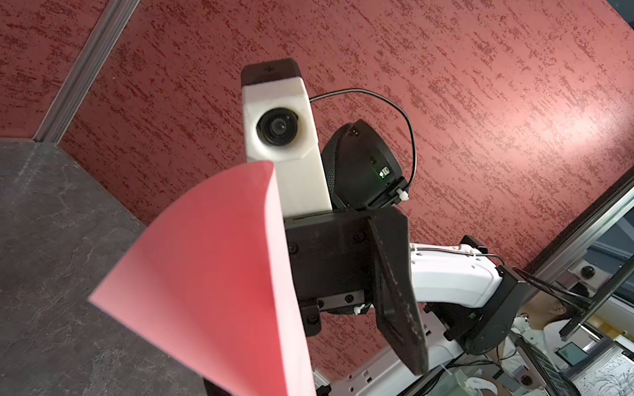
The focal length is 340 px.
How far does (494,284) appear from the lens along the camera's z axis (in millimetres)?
416

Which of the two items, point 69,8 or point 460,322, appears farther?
point 69,8

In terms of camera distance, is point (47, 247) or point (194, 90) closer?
point (47, 247)

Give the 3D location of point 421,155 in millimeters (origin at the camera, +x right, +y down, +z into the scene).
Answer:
(221, -81, 760)

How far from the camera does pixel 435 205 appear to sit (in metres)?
0.772

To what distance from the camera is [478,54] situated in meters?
0.733

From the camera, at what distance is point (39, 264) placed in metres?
0.490

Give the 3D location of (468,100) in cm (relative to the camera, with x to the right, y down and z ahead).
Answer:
(30.8, -18.4, 74.4)

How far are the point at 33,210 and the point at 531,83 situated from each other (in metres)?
0.960

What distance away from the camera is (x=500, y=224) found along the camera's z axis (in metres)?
0.773

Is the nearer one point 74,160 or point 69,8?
point 69,8

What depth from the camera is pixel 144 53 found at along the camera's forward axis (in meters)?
0.757

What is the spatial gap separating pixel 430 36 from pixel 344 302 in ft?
2.161

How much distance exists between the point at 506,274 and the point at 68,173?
83.0cm

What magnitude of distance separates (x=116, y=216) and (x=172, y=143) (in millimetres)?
195

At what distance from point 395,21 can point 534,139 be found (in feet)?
1.197

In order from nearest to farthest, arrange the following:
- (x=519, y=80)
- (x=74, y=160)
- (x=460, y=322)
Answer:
1. (x=460, y=322)
2. (x=519, y=80)
3. (x=74, y=160)

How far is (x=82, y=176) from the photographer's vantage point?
74.3 cm

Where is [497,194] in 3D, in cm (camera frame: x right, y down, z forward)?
(38.6, -0.4, 76.4)

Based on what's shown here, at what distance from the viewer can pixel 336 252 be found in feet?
0.684

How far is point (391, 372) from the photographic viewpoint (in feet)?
1.522

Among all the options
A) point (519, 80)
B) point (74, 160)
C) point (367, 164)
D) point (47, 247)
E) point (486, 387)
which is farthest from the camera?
point (486, 387)

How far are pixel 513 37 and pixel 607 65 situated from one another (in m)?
0.187
